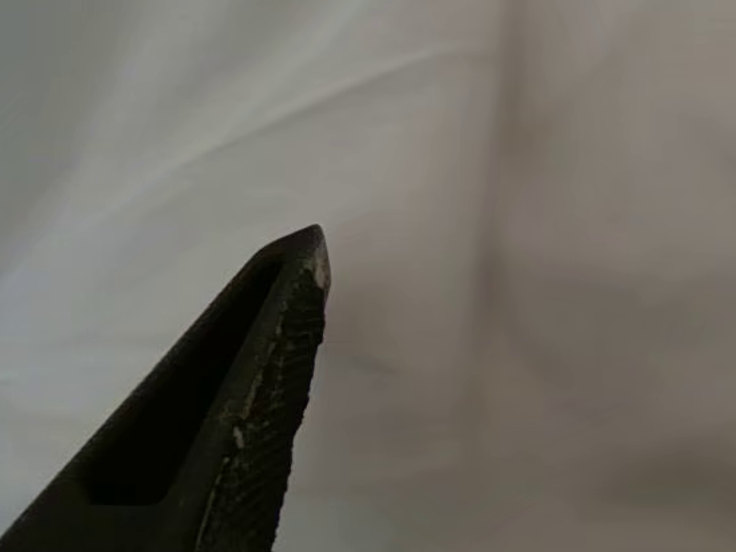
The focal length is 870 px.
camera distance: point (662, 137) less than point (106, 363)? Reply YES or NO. YES
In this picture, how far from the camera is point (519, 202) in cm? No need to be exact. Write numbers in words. fourteen centimetres
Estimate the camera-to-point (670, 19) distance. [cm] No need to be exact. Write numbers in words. thirteen centimetres
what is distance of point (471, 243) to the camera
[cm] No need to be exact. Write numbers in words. fourteen centimetres
